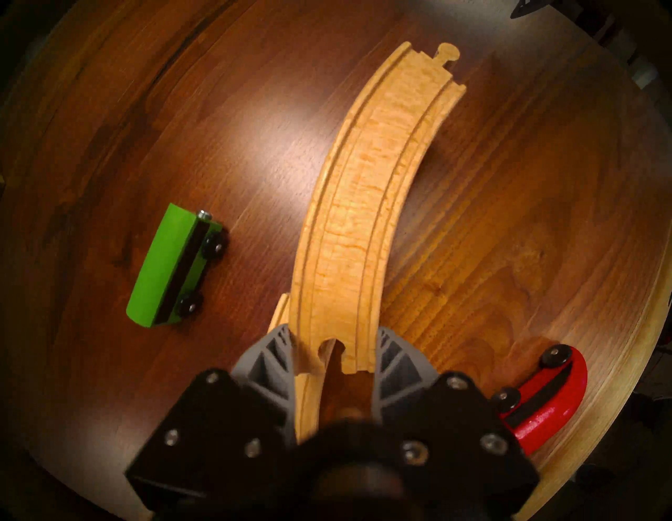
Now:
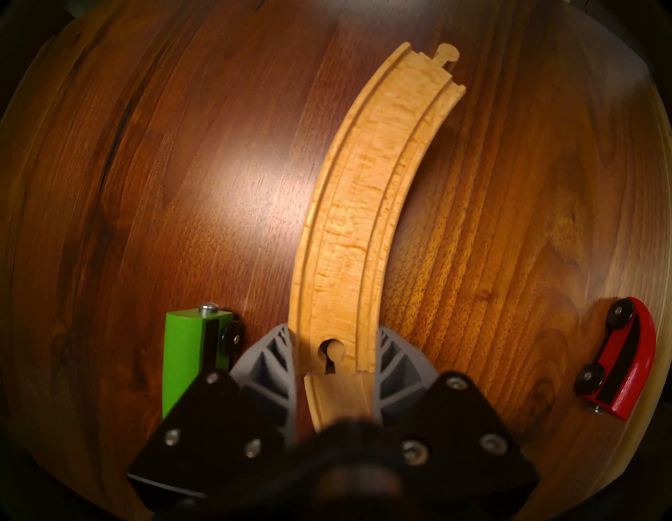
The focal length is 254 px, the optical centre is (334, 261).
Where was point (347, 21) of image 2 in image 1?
[412, 17]
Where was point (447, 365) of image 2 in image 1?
hidden
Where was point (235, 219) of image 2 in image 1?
[253, 151]
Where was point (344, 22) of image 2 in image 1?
[409, 17]
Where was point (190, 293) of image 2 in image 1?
[193, 200]
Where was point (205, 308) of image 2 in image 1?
[202, 213]
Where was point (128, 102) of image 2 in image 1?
[199, 23]
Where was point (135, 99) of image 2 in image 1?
[206, 22]
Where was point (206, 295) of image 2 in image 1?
[206, 205]
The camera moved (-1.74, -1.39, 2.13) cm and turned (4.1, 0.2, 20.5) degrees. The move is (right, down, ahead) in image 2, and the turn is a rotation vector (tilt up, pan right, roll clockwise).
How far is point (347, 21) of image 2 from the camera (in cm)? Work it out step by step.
In image 1: (412, 17)
Lens distortion: too large to triangulate
Estimated depth ~ 15.8 cm
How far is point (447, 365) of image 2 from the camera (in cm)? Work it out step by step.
In image 1: hidden, so can't triangulate
Estimated depth ~ 13.2 cm
